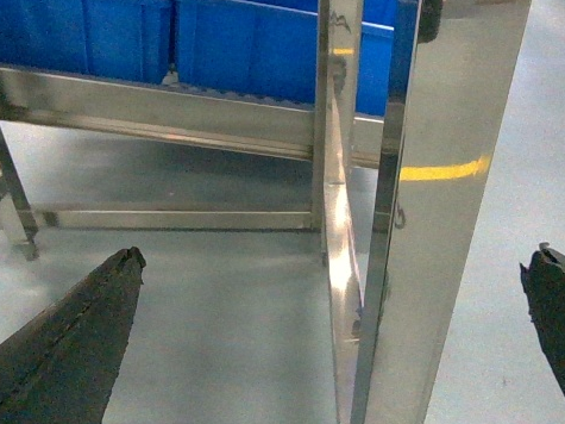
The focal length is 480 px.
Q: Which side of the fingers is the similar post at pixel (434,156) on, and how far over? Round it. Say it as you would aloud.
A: Five centimetres to the right.
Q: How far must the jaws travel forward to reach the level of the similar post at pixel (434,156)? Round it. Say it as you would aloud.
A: Ten centimetres.
